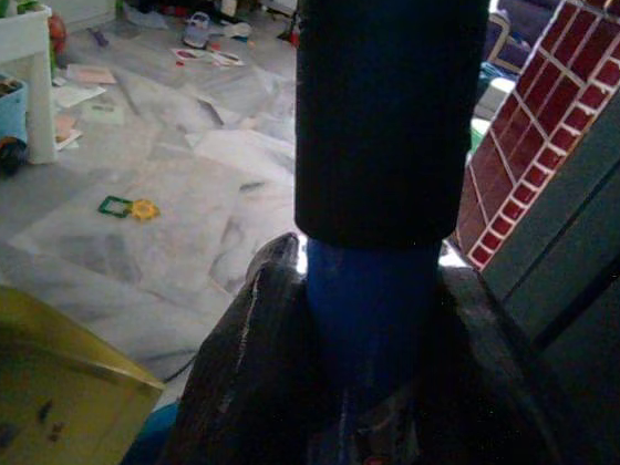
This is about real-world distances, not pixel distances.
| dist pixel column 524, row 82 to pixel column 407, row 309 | 50.7 centimetres |
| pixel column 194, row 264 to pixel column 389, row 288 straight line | 110.2 centimetres |
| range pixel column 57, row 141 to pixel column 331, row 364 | 148.5 centimetres |
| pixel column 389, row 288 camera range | 6.4 centimetres |
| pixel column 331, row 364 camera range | 7.1 centimetres |
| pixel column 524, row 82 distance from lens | 48.8 centimetres |
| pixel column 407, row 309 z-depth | 6.6 centimetres |
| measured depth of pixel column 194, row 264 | 112.2 centimetres |
